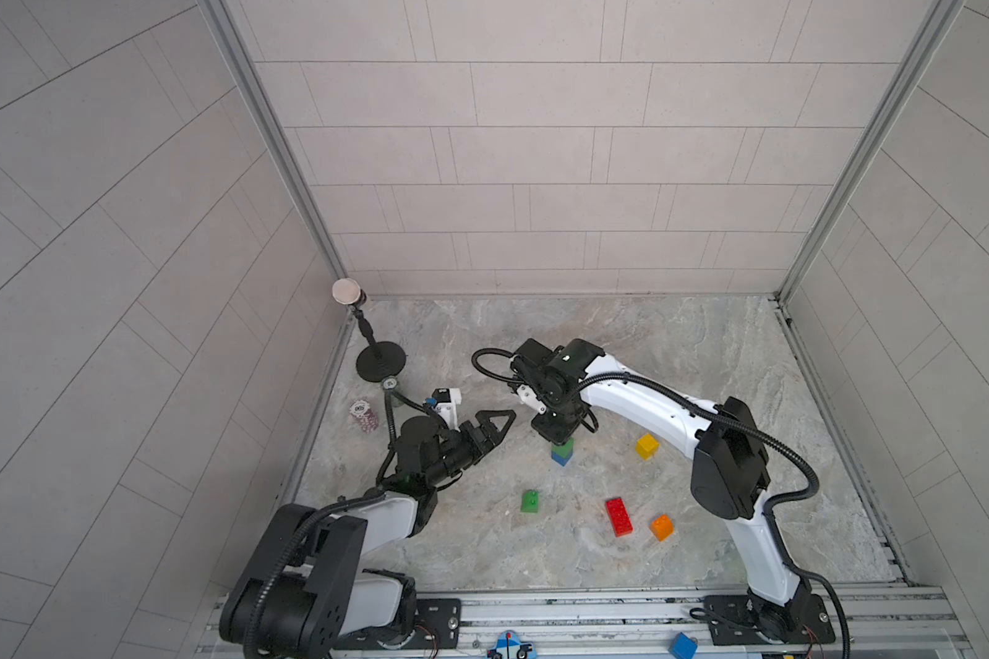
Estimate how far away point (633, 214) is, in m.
1.063
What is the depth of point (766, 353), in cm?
109.5
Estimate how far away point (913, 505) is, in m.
0.823
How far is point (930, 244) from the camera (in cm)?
79.8
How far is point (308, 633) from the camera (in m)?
0.407
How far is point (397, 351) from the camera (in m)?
1.094
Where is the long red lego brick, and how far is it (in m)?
(616, 509), 0.831 m
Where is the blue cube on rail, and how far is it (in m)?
(683, 648), 0.699 m
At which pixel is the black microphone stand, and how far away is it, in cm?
(383, 361), 106.0 cm
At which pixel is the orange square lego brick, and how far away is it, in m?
(663, 527), 0.822 m
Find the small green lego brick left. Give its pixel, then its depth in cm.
(529, 502), 84.6 cm
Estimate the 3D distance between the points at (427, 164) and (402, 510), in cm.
69.4
